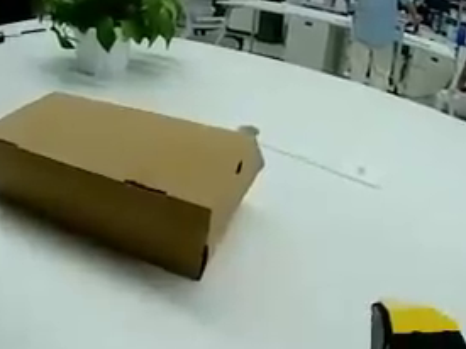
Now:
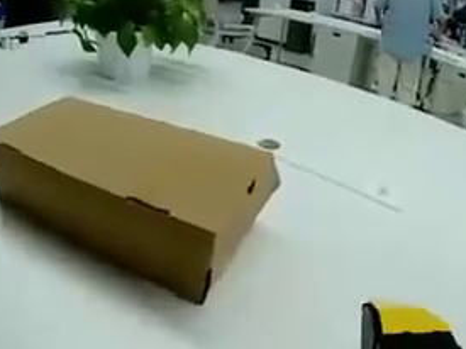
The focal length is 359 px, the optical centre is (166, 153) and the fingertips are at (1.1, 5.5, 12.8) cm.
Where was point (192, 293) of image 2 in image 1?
[189, 270]
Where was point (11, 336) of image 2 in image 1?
[9, 325]
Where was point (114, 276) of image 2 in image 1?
[111, 260]
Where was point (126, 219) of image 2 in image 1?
[121, 203]
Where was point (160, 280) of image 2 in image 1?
[156, 260]
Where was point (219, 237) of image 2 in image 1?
[214, 214]
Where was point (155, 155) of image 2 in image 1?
[146, 142]
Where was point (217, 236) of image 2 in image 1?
[213, 212]
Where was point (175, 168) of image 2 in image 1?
[166, 153]
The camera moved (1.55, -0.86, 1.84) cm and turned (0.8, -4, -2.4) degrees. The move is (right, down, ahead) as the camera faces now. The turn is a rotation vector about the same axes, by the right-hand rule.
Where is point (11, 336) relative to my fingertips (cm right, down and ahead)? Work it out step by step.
In image 1: (9, 325)
Lens distortion: too large to triangulate
Depth by eye: about 25.5 cm
Right of the camera: about -13.2 cm
Down from the camera: about 15.6 cm
From the fingertips = (right, down, depth) - fingertips = (-13.2, 15.6, 25.5) - (1.1, 5.5, 12.8) = (-14.3, 10.1, 12.7) cm
Between the fingers? no
